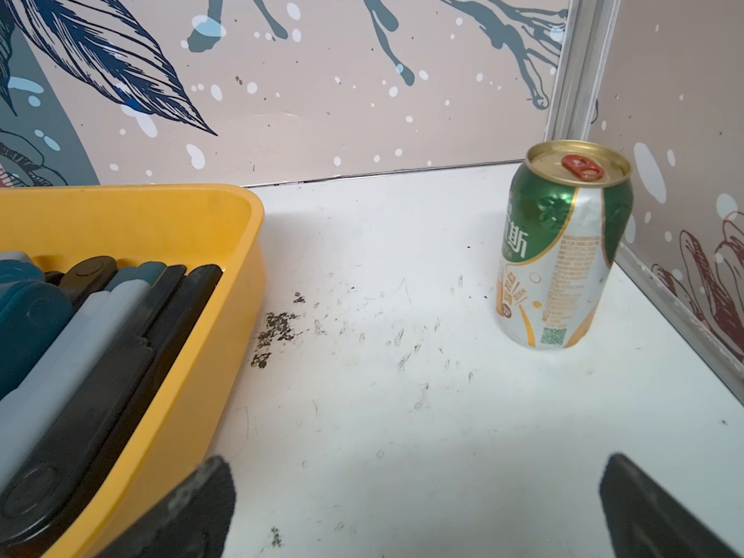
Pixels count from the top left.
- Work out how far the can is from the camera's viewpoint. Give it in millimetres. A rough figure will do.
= 183
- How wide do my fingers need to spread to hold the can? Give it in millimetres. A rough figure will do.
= 59
